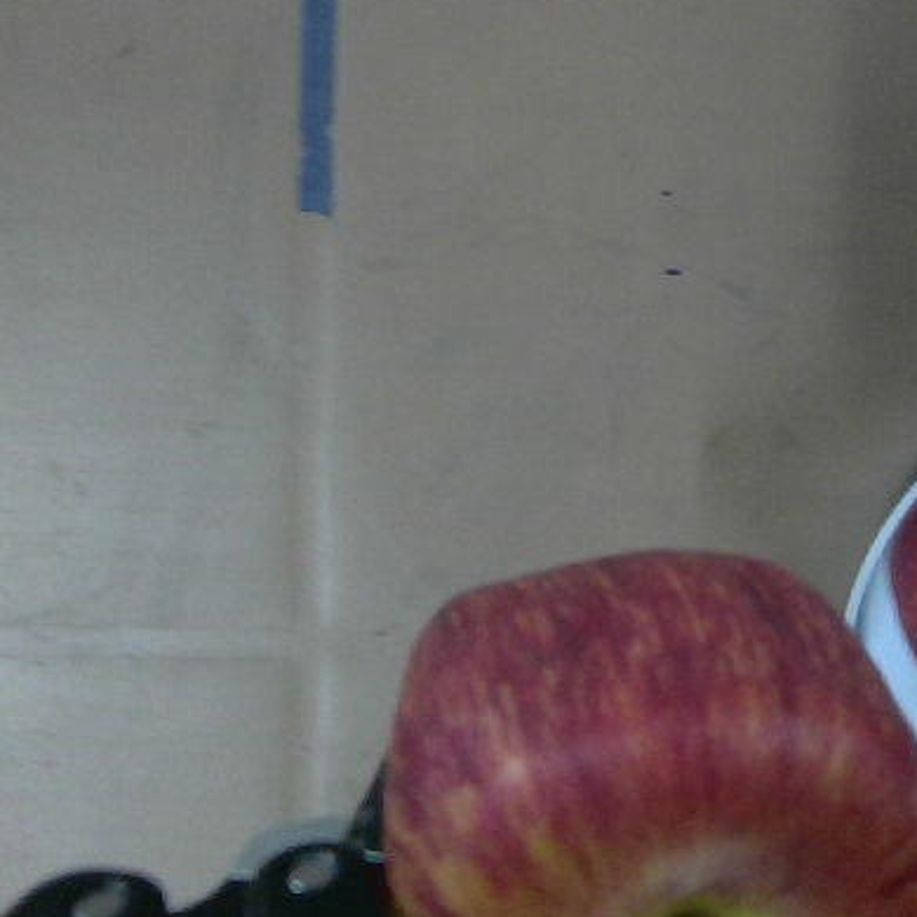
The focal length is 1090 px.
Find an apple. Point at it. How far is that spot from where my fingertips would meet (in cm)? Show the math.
Where the fingertips would meet: at (631, 756), depth ≈ 16.0 cm
Apple: at (643, 737), depth ≈ 11.9 cm
Forward = object depth - fingertip depth = 11.9 - 16.0 = -4.1 cm
Right of the fingertips ≈ -0.2 cm
Down from the fingertips ≈ -1.7 cm
Distance = √(forward² + right² + down²) = √((-4.1)² + (-0.2)² + (-1.7)²) = 4.4 cm
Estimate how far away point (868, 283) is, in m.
0.337
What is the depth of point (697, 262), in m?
0.334
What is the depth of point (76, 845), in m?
0.348
